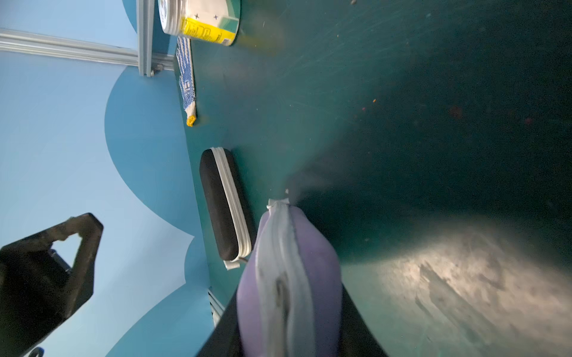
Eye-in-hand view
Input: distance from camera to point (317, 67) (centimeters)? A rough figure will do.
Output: 18 centimeters
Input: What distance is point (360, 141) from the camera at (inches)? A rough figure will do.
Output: 6 inches
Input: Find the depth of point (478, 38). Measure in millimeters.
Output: 97 millimeters
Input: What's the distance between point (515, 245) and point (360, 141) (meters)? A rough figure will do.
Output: 0.09 meters
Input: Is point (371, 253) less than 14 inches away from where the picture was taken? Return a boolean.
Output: true
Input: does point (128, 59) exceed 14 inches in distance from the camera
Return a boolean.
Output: true
